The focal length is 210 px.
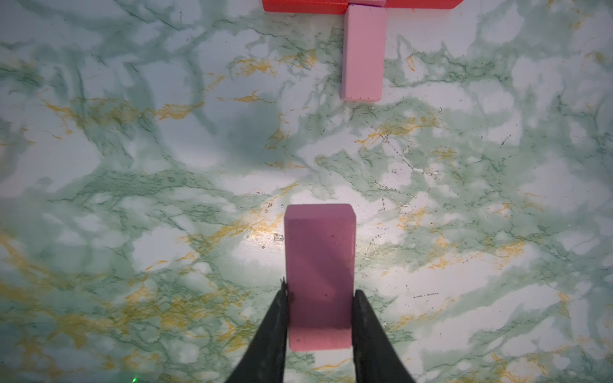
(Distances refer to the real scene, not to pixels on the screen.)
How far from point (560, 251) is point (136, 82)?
43.9 cm

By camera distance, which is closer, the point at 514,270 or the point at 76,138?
the point at 76,138

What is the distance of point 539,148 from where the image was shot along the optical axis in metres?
0.212

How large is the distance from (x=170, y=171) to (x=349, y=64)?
161 millimetres

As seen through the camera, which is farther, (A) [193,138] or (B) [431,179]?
(B) [431,179]

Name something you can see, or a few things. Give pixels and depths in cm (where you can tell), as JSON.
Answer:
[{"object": "marbled table", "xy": [166, 166], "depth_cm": 17.2}, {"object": "red crossbar", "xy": [306, 5]}, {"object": "pale pink stem", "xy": [364, 52], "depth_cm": 16.2}, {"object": "held pink block", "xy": [319, 265], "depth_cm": 8.3}]

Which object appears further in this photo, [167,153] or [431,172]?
[431,172]

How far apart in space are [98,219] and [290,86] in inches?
7.24

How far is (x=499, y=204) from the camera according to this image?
8.62 inches

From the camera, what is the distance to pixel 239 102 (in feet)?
0.559

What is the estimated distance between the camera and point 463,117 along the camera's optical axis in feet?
0.647

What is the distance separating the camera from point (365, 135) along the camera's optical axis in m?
0.189

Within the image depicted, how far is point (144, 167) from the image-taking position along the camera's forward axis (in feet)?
0.556

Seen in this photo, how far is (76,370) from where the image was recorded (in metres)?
0.189

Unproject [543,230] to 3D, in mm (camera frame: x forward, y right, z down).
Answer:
(232, 246, 52)

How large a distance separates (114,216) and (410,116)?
0.260 m

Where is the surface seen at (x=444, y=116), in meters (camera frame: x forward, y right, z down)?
(0.195, 0.116, -0.055)

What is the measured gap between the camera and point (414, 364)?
0.241 m
